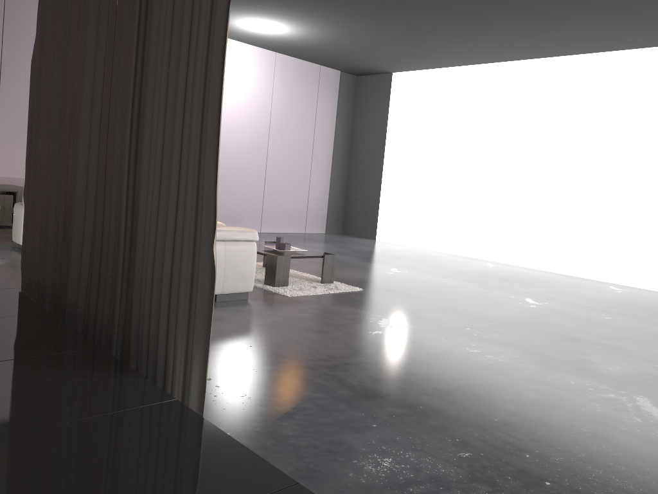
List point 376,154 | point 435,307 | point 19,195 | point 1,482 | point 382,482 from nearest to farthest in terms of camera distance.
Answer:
point 1,482, point 382,482, point 435,307, point 19,195, point 376,154

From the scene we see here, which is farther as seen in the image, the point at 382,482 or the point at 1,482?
the point at 382,482

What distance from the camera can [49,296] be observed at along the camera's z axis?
279 centimetres

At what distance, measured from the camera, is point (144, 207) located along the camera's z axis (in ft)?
6.83

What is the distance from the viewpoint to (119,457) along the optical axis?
1.23 m

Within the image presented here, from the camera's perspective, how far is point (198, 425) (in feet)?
4.64

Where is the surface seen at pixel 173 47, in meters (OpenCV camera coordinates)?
(-0.53, -0.58, 1.93)

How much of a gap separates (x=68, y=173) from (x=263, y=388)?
1.34 metres

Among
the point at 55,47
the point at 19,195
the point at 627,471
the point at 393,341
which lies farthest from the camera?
the point at 19,195

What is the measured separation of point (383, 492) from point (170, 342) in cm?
84

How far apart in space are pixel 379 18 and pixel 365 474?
20.1 feet

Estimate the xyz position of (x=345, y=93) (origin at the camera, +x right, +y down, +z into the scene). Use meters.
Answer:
(0.31, -2.33, 10.60)

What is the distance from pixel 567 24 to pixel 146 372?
6.26 m

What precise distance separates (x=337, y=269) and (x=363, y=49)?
391 centimetres

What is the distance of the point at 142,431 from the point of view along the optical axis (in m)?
1.35

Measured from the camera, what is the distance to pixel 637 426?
8.20 feet

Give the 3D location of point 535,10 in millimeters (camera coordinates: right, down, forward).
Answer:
(2235, -2250, 6157)

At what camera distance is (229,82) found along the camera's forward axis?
8846 millimetres

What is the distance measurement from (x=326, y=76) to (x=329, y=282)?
5857 mm

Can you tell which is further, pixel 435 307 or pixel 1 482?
pixel 435 307

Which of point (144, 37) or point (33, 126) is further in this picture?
point (33, 126)

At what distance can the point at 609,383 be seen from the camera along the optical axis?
10.1 feet

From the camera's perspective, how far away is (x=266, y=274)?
16.1 feet
